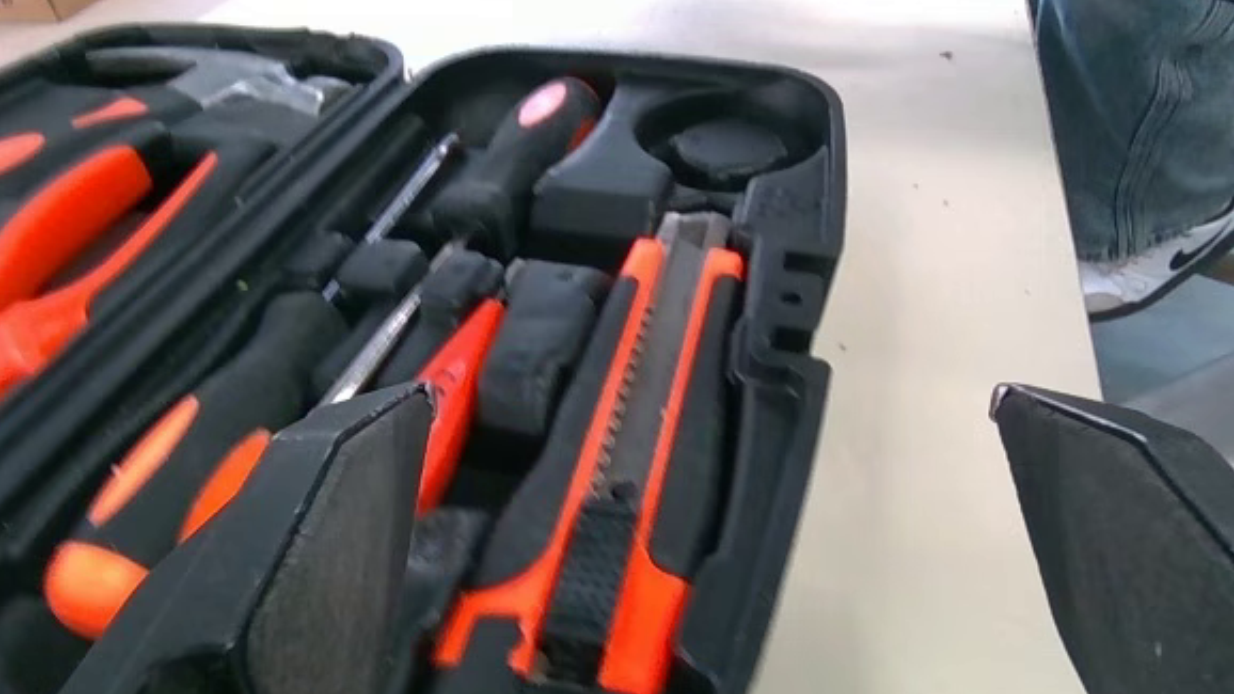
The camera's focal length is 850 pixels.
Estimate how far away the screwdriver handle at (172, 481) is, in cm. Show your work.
Real size ≈ 8.3 cm
Endpoints: (51, 608), (334, 312)
Size in the image = sqrt((334 - 51)^2 + (608 - 312)^2) = 410 px
Distance = focal length * real size / size in the image = 850 * 8.3 / 410 = 17.2 cm
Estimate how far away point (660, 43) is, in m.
0.342
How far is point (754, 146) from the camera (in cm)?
25.6
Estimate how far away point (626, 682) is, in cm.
13.0
